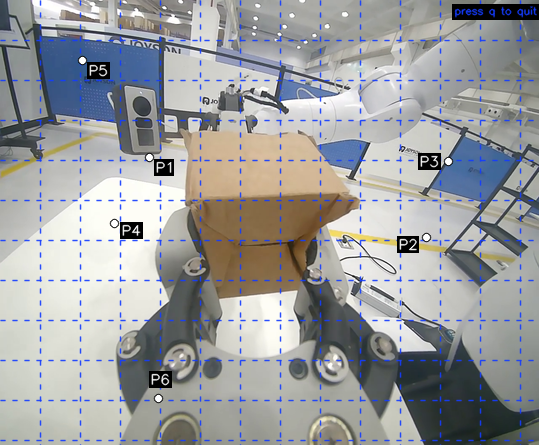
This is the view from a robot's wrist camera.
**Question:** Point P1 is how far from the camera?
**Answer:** 2.25 m.

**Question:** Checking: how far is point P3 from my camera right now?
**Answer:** 3.11 m.

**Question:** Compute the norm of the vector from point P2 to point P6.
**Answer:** 2.76 m.

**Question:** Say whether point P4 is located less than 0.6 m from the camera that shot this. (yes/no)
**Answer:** Yes.

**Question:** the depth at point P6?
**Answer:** 0.05 m.

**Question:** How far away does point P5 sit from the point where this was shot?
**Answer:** 2.18 m.

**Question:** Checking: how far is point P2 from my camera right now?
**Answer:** 2.10 m.

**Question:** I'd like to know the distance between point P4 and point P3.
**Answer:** 4.48 m.

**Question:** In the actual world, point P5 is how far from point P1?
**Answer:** 1.50 m.

